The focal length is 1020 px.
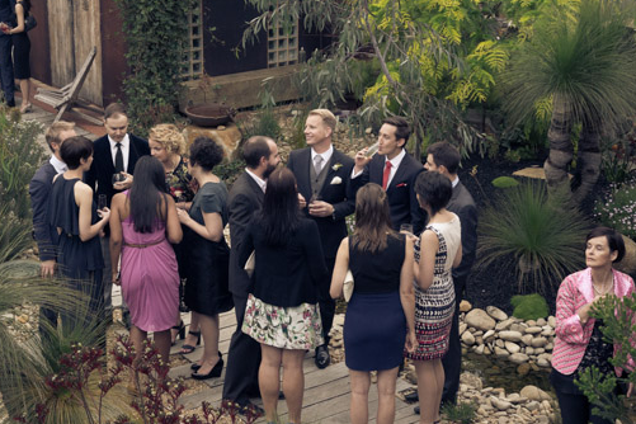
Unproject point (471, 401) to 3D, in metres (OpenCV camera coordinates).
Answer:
(1.08, 1.34, 7.22)

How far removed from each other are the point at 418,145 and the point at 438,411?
13.8 feet

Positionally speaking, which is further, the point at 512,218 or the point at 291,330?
the point at 512,218

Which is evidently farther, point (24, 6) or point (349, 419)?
point (24, 6)

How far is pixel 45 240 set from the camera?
6843 mm

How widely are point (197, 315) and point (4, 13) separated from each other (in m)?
7.34

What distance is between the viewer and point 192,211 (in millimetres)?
6911

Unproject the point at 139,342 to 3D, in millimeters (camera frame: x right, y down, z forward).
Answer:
(-1205, 876, 6852)

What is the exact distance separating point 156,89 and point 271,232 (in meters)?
7.07

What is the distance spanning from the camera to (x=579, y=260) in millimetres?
9272

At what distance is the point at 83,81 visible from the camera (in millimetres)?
13125

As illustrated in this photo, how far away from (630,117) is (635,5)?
1.15 m

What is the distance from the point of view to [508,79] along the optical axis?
35.2 feet

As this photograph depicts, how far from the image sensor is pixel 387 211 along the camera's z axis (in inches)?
227

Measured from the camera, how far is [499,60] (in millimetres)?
11473

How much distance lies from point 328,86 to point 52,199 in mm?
3965

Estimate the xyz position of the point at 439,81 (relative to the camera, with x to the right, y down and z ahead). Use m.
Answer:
(1.43, -1.53, 12.01)

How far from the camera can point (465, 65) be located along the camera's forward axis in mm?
10504

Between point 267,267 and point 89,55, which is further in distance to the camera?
point 89,55

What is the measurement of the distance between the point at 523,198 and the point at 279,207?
4.09 meters

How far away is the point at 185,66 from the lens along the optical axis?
13.2m

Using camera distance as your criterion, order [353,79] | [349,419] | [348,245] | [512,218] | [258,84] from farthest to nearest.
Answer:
[258,84] → [353,79] → [512,218] → [349,419] → [348,245]

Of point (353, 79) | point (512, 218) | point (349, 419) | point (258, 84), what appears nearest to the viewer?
point (349, 419)
